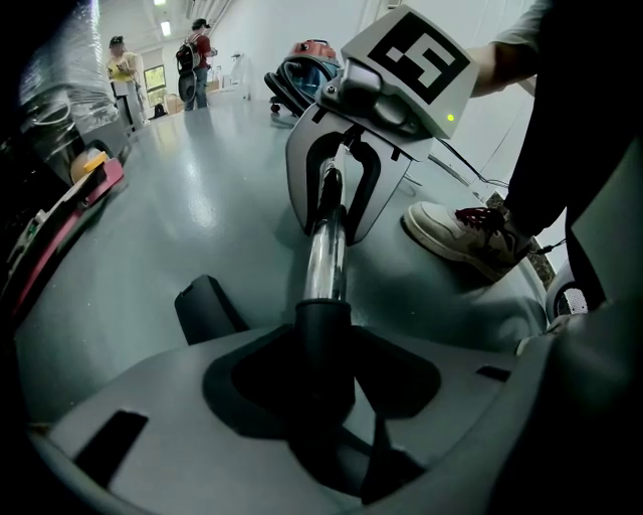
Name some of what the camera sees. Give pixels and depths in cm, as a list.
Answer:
- black collar (323, 331): 9.1 cm

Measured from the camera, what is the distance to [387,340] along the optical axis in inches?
2.55

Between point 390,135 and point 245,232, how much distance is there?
0.19 metres

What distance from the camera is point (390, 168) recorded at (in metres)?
0.11

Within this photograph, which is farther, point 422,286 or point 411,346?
point 422,286

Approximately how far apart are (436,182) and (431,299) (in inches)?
21.27

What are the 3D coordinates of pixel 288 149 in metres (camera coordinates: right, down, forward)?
(-0.028, -0.088, 0.109)

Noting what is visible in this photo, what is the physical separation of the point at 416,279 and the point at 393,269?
0.130 feet

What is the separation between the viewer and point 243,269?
0.516 feet

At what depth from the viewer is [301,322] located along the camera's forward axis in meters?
0.10

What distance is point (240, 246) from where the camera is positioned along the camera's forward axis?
6.75 inches

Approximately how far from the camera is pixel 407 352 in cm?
5.1

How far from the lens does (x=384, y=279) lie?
18.7 centimetres

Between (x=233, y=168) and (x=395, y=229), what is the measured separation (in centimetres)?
34.6

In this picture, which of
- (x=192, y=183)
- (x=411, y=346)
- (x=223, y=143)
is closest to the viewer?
(x=411, y=346)

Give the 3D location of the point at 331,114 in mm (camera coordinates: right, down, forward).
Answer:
(7, -116, 98)

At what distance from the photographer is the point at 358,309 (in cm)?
15.7

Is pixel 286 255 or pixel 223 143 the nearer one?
pixel 286 255
